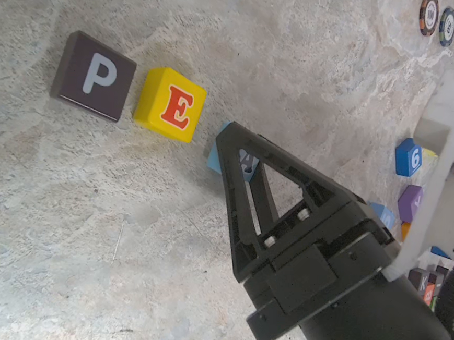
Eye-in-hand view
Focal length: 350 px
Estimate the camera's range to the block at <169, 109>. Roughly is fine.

18 centimeters or so.

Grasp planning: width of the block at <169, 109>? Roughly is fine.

Somewhere near 3 centimeters.

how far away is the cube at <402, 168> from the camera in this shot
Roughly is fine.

It's about 38 centimeters away.

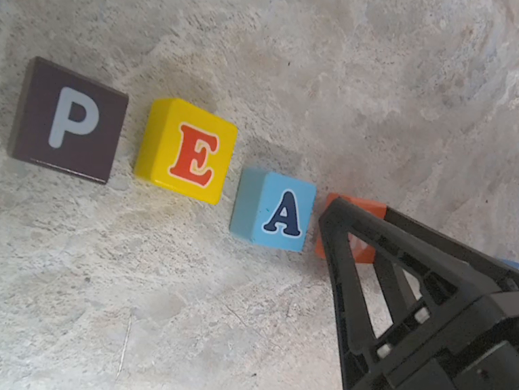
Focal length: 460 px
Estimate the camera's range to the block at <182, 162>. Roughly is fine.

16 centimeters or so.

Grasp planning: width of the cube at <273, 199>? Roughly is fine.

Somewhere near 3 centimeters.

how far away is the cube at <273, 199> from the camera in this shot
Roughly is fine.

It's about 19 centimeters away.

